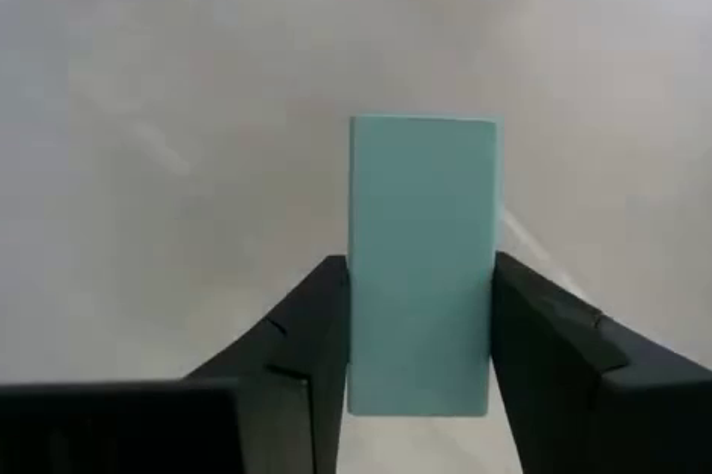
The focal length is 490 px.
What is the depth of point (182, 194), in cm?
15.2
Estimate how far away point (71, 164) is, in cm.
14.7
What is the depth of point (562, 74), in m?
0.16
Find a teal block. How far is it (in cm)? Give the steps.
Position in the image: (421, 158)
Opposite edges: (420, 415), (424, 117)
Size in the image = sqrt((424 - 420)^2 + (415 - 117)^2) = 298 px
Physical size ≈ 5.7 cm
Distance from the camera = focal length * physical size / size in the image = 490 * 5.7 / 298 = 9.4 cm
